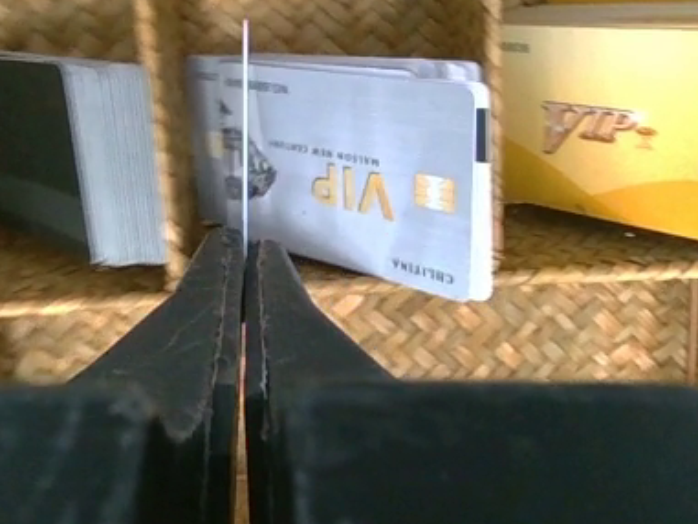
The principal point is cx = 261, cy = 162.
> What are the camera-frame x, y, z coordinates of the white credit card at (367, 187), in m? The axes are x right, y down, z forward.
(0.028, 0.007, 0.206)
